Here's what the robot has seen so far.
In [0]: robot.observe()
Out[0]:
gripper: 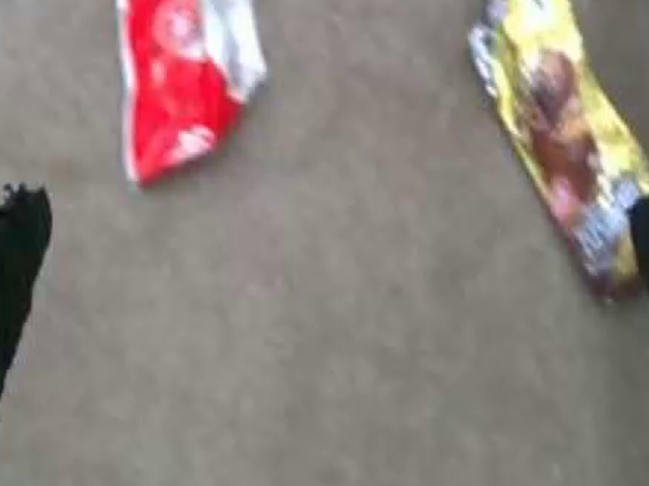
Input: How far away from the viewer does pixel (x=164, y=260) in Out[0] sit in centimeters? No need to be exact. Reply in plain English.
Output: 45 cm, roughly.
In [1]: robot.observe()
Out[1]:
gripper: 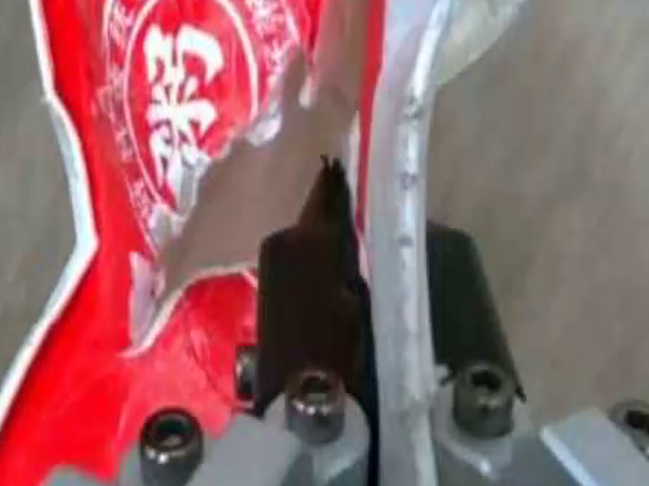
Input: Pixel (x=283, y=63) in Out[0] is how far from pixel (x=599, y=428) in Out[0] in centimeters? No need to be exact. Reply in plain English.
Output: Close to 28 cm.
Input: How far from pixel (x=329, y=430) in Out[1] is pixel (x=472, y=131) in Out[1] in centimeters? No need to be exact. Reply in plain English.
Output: Best guess: 16 cm.
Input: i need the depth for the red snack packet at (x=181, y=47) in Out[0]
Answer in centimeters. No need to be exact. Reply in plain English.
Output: It's roughly 47 cm from the lens.
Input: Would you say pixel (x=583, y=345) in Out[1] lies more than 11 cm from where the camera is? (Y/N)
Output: Y
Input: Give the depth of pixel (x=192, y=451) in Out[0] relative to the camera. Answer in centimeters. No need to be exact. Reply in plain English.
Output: The camera is 41 cm from pixel (x=192, y=451) in Out[0].
